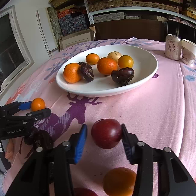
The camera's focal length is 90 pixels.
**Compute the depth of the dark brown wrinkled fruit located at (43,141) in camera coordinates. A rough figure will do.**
About 12 cm.

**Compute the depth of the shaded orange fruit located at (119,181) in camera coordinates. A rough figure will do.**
About 6 cm.

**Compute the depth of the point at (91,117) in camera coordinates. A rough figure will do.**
About 15 cm.

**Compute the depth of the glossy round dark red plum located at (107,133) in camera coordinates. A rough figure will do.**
About 9 cm.

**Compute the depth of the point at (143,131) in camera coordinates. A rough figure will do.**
About 11 cm.

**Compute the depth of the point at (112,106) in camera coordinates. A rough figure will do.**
About 16 cm.

